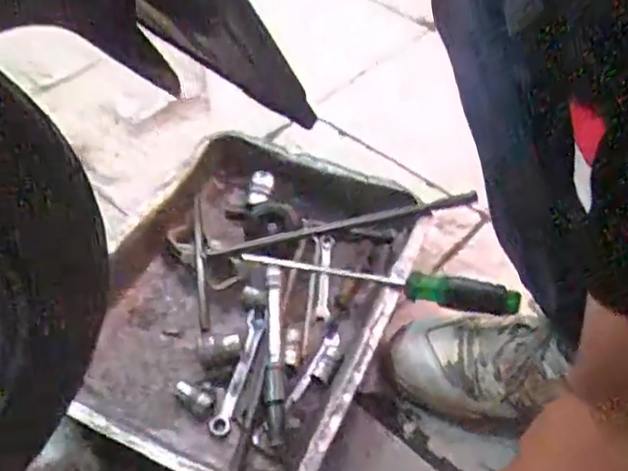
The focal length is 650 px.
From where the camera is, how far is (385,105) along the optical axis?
1159mm

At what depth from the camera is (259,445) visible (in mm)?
582

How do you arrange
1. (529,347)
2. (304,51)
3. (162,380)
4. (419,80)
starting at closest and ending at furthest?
(529,347) < (162,380) < (304,51) < (419,80)

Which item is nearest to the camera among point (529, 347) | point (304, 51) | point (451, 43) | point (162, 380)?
point (451, 43)

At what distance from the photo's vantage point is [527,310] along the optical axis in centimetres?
62.3

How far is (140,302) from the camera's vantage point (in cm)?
68.4

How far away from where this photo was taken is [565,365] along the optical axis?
1.839ft

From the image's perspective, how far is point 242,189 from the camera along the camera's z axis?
0.77 meters

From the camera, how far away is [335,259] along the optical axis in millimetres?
735

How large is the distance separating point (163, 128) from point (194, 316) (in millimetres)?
272

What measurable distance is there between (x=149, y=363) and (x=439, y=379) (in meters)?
0.28

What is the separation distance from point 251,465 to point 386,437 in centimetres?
12.5

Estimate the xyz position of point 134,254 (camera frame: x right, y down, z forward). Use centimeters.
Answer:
(-19.0, 2.0, 68.7)

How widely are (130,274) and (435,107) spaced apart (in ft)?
2.42

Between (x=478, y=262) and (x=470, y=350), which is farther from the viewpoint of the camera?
(x=478, y=262)

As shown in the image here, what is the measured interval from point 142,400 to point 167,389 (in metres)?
0.03

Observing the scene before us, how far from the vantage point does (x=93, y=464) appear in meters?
0.58

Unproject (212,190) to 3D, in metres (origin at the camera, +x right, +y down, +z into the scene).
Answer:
(-0.119, -0.052, 0.760)

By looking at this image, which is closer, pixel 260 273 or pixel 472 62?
pixel 472 62

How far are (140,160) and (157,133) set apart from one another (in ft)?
0.13

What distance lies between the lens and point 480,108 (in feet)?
1.48

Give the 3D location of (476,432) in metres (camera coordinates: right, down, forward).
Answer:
(0.150, 0.182, 0.601)
